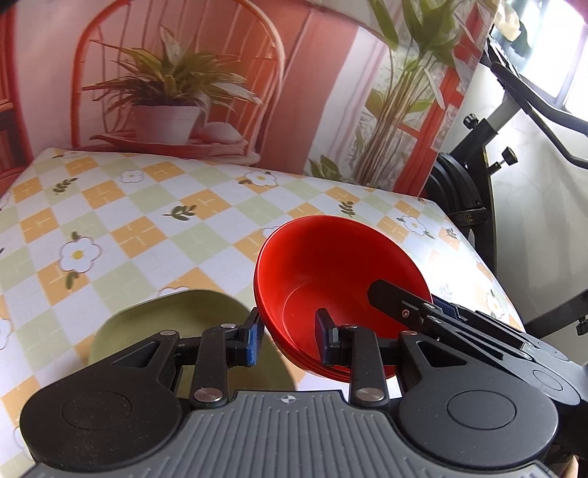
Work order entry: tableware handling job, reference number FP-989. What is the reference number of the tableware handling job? The reference number of the tableware handling job is FP-989.
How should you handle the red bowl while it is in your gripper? Keep a steady, gentle grip on its rim and lower it slowly before letting go.
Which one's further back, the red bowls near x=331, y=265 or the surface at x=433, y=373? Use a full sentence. Comparing the red bowls near x=331, y=265 with the surface at x=433, y=373, the object at greater depth is the red bowls near x=331, y=265.
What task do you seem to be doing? Moving a bowl at the table.
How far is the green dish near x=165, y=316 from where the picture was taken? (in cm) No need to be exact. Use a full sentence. Looking through the camera, the green dish near x=165, y=316 is about 21cm away.
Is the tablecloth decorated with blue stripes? No, it has checks and flowers.
